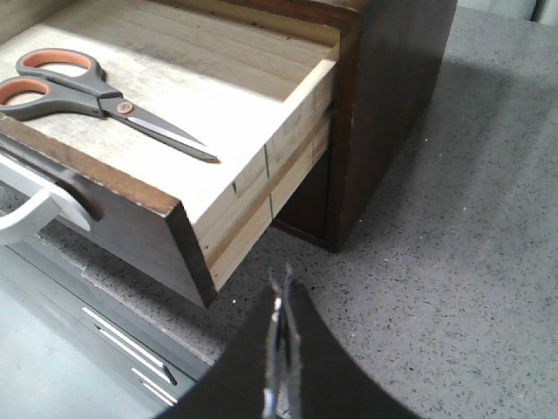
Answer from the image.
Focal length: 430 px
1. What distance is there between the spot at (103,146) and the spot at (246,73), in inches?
About 4.6 inches apart.
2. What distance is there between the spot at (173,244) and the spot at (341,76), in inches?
About 5.2 inches apart.
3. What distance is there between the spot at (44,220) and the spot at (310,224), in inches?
About 7.8 inches apart.
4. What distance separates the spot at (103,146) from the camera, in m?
0.283 meters or so.
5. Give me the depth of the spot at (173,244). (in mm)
Roughly 170 millimeters from the viewpoint.
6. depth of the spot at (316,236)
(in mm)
I'd estimate 355 millimeters.
